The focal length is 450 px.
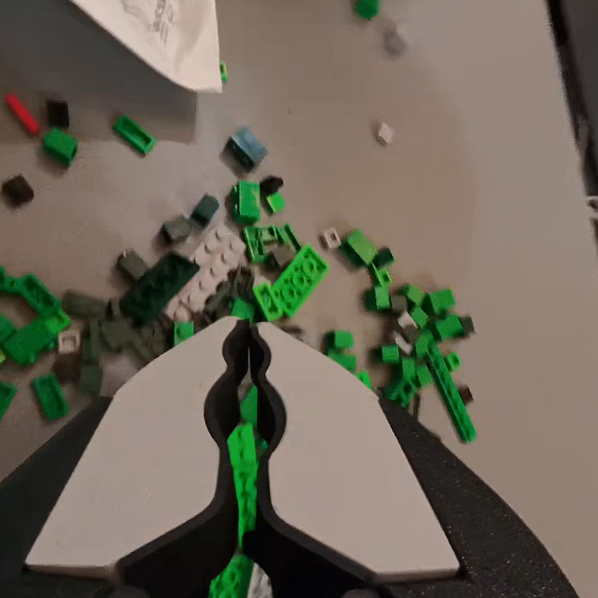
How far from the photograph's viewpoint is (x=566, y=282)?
30.7 cm

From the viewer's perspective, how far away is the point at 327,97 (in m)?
0.25

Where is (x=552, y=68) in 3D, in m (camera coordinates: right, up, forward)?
(0.163, 0.146, 0.346)

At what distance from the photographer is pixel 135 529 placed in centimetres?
6.1

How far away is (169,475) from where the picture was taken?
0.07m

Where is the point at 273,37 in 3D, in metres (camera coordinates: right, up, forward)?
(-0.017, 0.124, 0.240)

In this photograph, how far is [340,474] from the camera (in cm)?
7.5

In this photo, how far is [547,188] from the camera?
317 millimetres

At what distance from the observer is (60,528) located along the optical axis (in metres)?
0.06

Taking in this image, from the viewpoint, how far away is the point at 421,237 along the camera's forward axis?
259 mm

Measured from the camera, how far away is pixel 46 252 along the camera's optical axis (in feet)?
0.54
